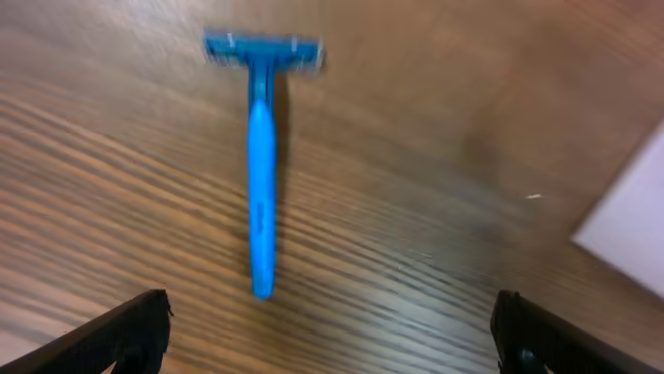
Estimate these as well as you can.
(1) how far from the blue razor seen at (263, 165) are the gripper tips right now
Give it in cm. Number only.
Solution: 6.0
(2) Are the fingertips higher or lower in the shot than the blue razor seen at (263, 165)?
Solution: lower
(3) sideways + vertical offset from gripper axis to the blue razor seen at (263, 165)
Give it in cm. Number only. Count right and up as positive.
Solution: -2.6, 2.3
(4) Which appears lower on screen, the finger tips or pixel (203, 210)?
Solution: the finger tips
